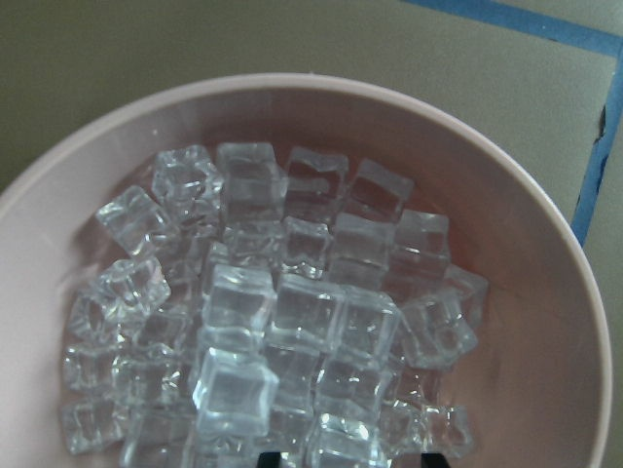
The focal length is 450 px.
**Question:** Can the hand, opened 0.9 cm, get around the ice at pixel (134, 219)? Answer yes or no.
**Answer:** No

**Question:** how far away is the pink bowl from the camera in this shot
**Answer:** Approximately 16.5 cm

